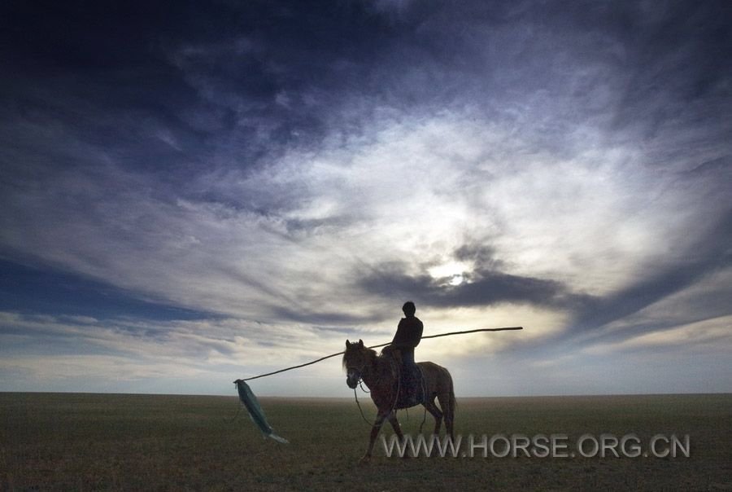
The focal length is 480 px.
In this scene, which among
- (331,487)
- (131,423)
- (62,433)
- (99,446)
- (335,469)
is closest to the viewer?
(331,487)

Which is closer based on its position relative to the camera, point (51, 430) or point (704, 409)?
point (51, 430)

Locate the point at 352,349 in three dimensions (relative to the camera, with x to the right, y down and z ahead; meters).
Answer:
(-0.34, 2.63, 12.23)

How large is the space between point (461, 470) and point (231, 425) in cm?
1990

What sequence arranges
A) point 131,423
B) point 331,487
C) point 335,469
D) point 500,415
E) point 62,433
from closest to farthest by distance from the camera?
point 331,487, point 335,469, point 62,433, point 131,423, point 500,415

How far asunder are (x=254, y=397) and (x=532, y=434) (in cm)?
1307

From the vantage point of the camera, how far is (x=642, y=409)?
168ft

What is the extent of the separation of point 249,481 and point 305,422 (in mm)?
22546

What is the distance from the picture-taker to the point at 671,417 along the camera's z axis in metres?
33.3

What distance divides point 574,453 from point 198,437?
14976 millimetres

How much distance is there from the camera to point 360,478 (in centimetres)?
1018

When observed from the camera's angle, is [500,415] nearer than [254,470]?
No

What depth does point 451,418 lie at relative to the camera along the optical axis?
1420cm

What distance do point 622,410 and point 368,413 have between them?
26.9 meters

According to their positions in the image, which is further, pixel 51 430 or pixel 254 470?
pixel 51 430

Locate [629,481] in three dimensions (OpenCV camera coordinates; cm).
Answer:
(554, 494, 1007)

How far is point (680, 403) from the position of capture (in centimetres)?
6738

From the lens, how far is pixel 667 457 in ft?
43.3

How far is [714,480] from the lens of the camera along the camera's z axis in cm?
1019

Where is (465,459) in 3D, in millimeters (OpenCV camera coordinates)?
(2687, 5735, 12906)

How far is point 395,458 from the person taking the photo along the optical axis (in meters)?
12.8

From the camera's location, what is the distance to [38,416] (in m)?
31.8

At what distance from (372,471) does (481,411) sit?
133 feet
